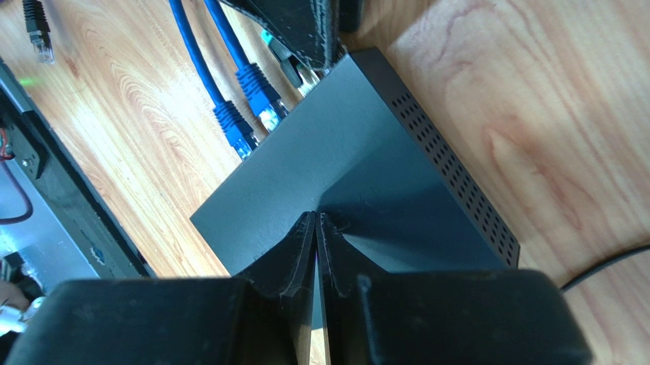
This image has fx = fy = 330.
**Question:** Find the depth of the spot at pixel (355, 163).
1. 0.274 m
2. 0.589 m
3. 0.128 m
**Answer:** 3.

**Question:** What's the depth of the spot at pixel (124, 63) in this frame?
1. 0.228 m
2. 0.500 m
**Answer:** 1.

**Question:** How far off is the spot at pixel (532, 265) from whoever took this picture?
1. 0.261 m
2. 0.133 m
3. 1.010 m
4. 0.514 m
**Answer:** 2.

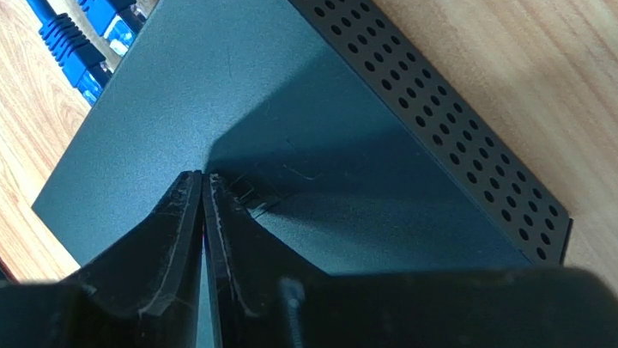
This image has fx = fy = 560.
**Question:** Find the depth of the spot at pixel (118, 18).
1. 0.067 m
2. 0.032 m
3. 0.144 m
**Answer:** 3.

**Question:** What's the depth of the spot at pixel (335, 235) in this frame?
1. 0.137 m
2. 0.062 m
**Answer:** 1.

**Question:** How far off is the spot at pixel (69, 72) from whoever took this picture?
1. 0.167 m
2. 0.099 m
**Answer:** 1.

